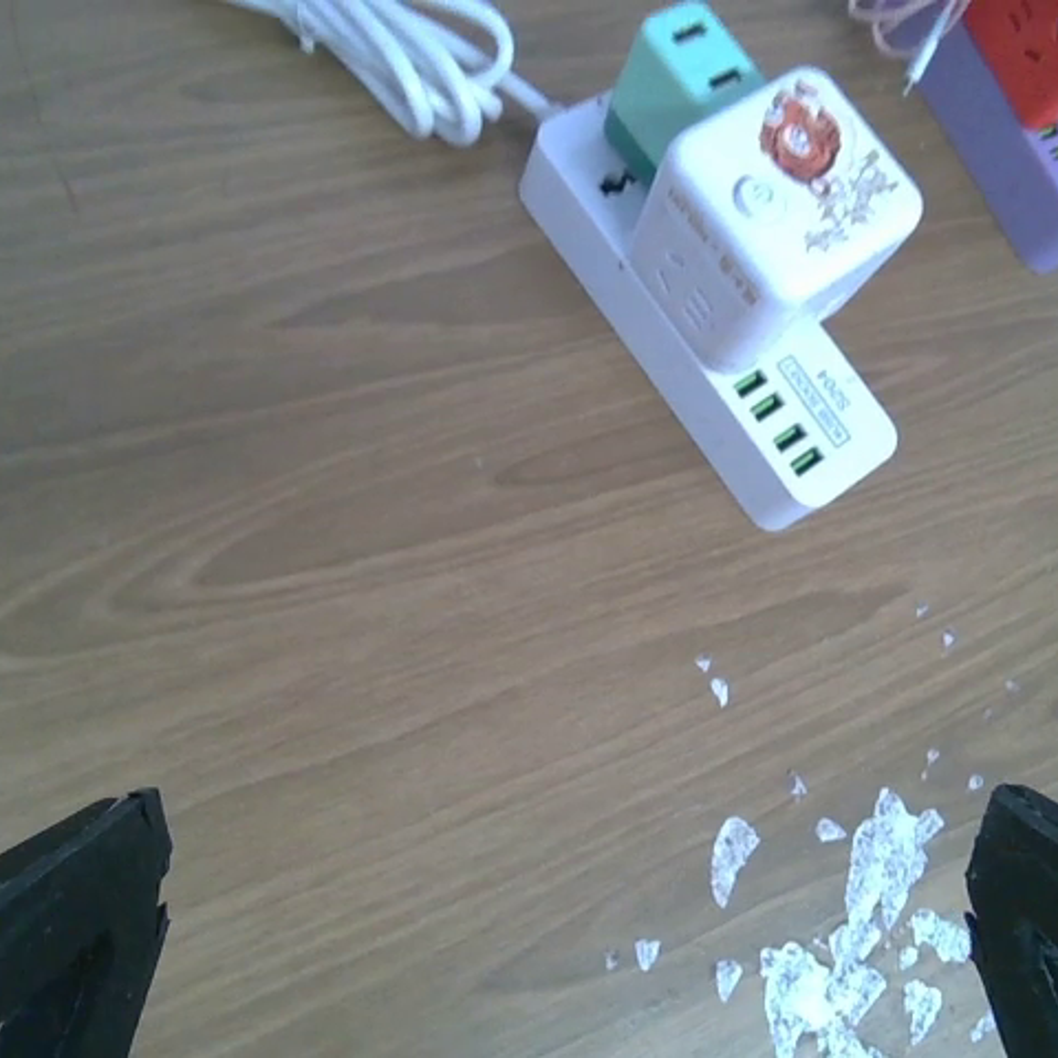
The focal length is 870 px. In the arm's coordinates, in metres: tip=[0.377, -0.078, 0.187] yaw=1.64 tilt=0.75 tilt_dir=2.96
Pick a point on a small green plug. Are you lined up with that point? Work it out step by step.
Small green plug: at (679, 78)
Going straight down, the gripper lands at: (439, 809)
Gap right in the picture ≈ 0.057 m
Gap up in the picture ≈ 0.203 m
Picture right, in the arm's axes = (cos(yaw), sin(yaw)) = (cos(1.64), sin(1.64)) = (-0.069, 0.998)
Picture up, in the arm's axes = (-sin(yaw), cos(yaw)) = (-0.998, -0.069)
Move = gap right · picture right + gap up · picture up = 0.057 · (-0.069, 0.998) + 0.203 · (-0.998, -0.069) = (-0.207, 0.043) m
Target = tip + move = (0.377, -0.078) + (-0.207, 0.043) = (0.170, -0.035) m
Distance to move = √((-0.207)² + 0.043²) = 0.211 m
Lined up (within 0.02 m)? 0.211 ≥ 0.02, so no
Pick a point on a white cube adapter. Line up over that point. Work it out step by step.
White cube adapter: at (776, 214)
Going straight down, the gripper lands at: (439, 809)
Gap right in the picture ≈ 0.076 m
Gap up in the picture ≈ 0.149 m
Picture right, in the arm's axes = (cos(yaw), sin(yaw)) = (cos(1.64), sin(1.64)) = (-0.069, 0.998)
Picture up, in the arm's axes = (-sin(yaw), cos(yaw)) = (-0.998, -0.069)
Move = gap right · picture right + gap up · picture up = 0.076 · (-0.069, 0.998) + 0.149 · (-0.998, -0.069) = (-0.154, 0.066) m
Target = tip + move = (0.377, -0.078) + (-0.154, 0.066) = (0.223, -0.012) m
Distance to move = √((-0.154)² + 0.066²) = 0.168 m
Already lined up (within 0.02 m)? 0.168 ≥ 0.02, so no
